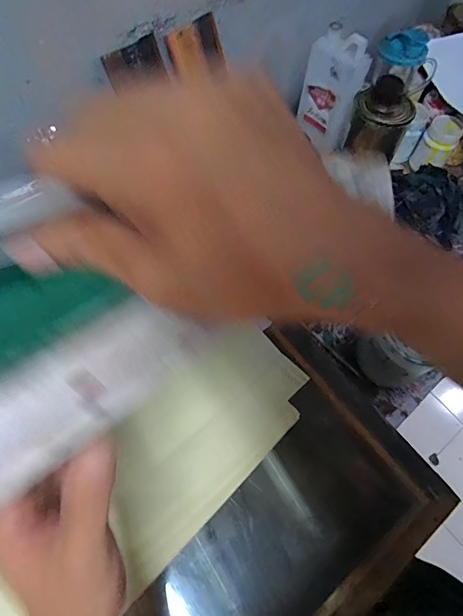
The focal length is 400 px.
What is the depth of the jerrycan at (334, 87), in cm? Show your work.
Edges: (356, 33), (314, 146)
Real size ≈ 22.4 cm
Size in the image = √((356 − 314)² + (146 − 33)²) = 121 px
Distance from the camera = focal length × real size / size in the image = 400 × 22.4 / 121 = 74.0 cm
